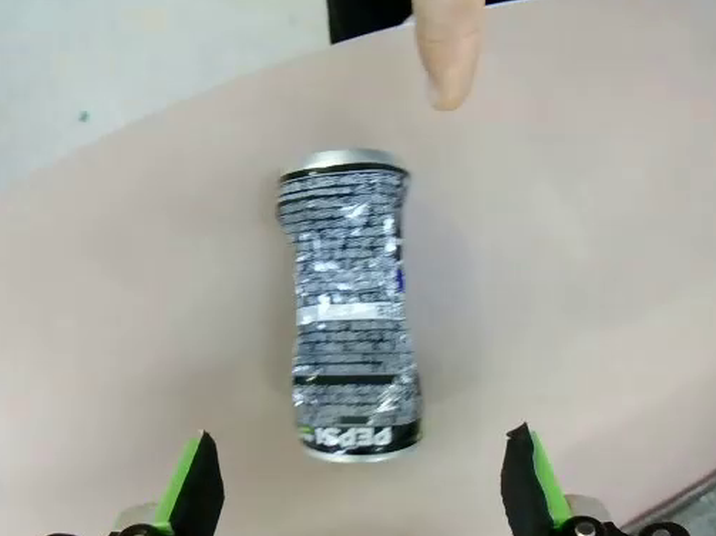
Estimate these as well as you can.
- Measure the can for me, longest side. Use a full sentence.
- The maximum extent of the can is roughly 0.111 metres.
- Tell me how wide the can is. Use a full sentence.
- From the image, the width of the can is estimated at 0.038 metres.
